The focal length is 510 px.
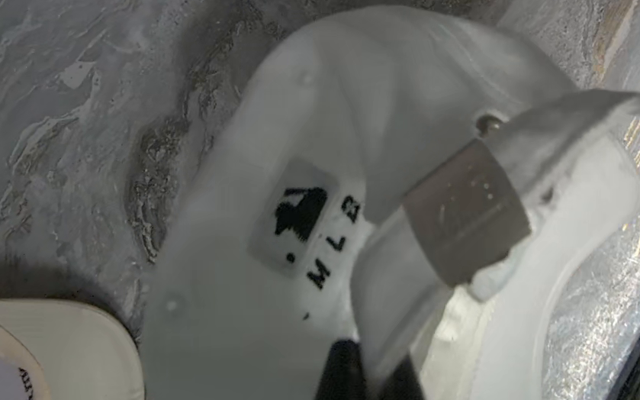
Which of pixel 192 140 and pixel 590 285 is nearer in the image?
pixel 590 285

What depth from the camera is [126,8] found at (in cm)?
43.2

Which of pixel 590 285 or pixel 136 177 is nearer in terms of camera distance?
pixel 590 285

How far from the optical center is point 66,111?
466mm

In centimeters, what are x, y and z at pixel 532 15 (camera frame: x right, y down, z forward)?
(15.0, -12.0, 33.0)

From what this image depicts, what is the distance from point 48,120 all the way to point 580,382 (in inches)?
18.43

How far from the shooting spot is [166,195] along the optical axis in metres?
0.448

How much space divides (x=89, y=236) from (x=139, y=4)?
7.49 inches

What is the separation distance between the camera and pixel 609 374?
362 millimetres

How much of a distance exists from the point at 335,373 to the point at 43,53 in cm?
47.1

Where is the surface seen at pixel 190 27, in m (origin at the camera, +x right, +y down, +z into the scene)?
(-0.106, -0.134, 0.416)

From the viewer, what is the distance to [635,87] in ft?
1.047

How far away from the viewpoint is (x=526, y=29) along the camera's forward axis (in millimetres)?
333

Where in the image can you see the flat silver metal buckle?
(467, 217)

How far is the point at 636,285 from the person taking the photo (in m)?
0.344

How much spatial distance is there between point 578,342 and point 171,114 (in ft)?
1.143

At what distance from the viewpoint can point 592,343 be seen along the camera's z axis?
0.361m
